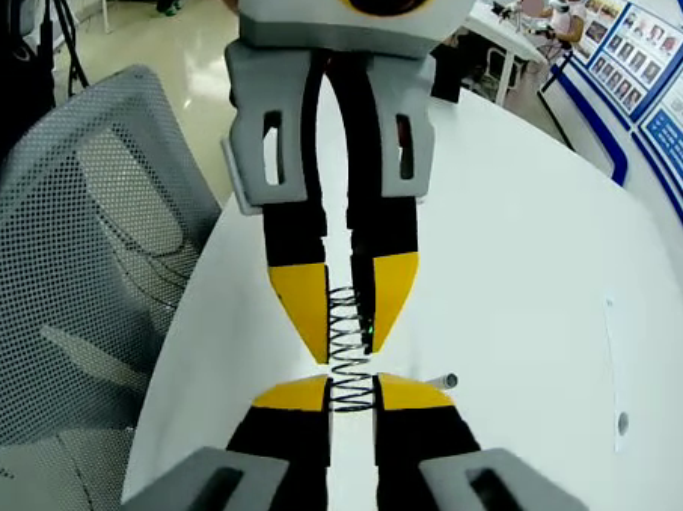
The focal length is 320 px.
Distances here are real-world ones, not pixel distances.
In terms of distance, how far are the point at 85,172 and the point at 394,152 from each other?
210 mm

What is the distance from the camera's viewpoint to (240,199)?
0.106 meters

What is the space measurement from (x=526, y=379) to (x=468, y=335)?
95mm

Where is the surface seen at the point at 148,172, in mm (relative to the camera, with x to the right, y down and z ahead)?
(-159, -64, 219)

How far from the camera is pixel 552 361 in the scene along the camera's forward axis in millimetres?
313

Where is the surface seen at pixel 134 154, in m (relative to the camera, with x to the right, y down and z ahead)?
(-0.162, -0.074, 0.201)

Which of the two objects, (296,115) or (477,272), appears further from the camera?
(477,272)

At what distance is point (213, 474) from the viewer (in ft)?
0.165

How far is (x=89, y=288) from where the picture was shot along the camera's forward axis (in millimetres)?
191

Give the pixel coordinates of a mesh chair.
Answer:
[64, 291]

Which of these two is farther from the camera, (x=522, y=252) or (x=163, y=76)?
(x=163, y=76)

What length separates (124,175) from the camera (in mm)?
199

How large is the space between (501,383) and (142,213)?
0.377 meters

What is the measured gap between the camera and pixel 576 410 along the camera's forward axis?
28.4cm

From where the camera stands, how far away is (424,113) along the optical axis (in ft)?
0.382

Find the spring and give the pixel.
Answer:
(349, 353)

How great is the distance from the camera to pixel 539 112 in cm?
287.0

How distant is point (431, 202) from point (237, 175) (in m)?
0.324

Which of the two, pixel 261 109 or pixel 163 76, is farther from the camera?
pixel 163 76
